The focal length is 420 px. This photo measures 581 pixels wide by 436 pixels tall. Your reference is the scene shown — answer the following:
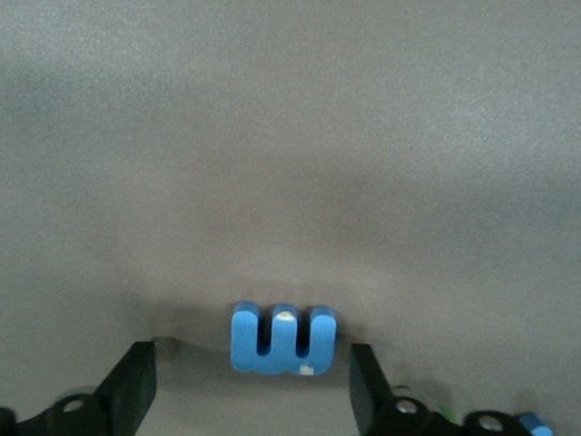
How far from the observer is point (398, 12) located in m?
0.129

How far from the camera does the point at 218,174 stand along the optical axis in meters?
0.139

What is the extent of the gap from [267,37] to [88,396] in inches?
4.66

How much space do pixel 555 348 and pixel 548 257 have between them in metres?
0.036

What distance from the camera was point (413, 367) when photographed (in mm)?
156

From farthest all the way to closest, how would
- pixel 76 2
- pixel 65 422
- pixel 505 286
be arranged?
1. pixel 505 286
2. pixel 76 2
3. pixel 65 422

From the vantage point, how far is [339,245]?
5.71 inches

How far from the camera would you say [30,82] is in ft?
0.432

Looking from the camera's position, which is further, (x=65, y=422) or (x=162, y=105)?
(x=162, y=105)

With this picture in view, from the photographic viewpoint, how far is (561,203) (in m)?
0.143

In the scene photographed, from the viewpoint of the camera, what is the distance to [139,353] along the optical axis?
14.2cm

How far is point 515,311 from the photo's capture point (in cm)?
15.1

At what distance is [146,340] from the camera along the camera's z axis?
152 millimetres

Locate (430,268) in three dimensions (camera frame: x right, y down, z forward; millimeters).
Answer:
(49, 18, 147)

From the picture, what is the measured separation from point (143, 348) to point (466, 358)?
11.8 centimetres

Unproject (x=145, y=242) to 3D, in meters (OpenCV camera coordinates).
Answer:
(-0.051, 0.008, 0.144)

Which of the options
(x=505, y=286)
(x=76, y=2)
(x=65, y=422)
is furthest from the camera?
(x=505, y=286)

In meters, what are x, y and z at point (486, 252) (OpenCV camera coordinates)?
(0.069, 0.012, 0.146)

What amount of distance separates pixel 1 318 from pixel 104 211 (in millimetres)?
59

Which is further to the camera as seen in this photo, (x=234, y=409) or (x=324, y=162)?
(x=234, y=409)

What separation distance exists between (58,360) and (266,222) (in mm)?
96

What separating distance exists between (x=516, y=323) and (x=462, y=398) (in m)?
0.035

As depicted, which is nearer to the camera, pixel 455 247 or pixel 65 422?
pixel 65 422
